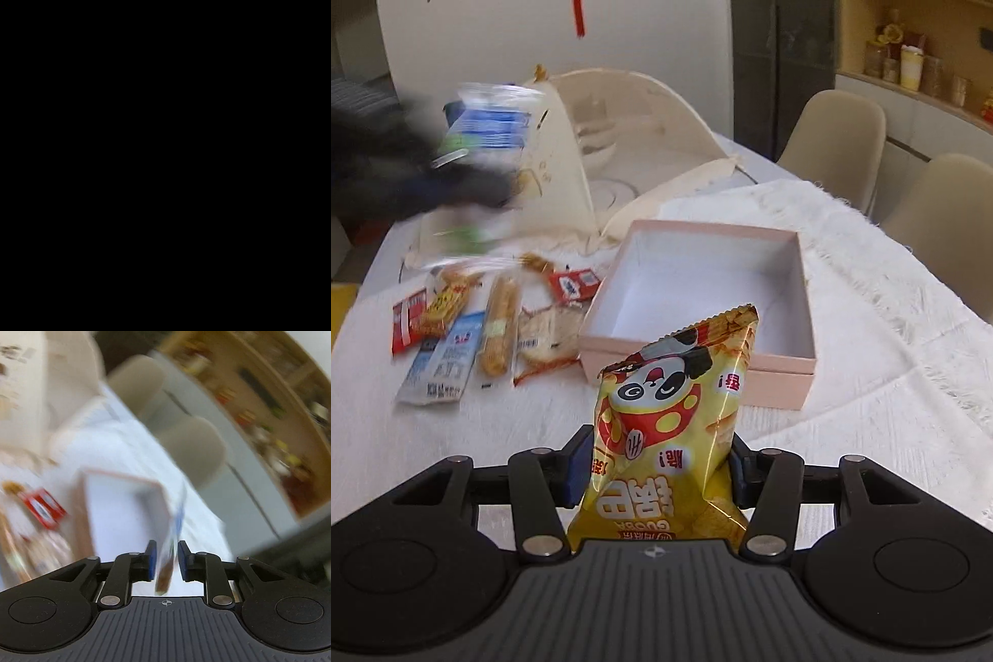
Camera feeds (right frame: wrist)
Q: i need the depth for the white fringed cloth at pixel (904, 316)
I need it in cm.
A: roughly 39.8 cm
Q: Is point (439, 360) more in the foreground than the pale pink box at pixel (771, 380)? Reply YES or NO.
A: NO
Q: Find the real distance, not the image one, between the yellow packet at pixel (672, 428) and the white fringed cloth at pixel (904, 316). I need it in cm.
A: roughly 41.7 cm
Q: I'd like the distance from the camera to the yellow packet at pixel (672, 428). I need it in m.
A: roughly 0.106 m
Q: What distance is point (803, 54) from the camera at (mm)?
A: roughly 1350 mm
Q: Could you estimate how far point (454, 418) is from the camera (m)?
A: roughly 0.340 m
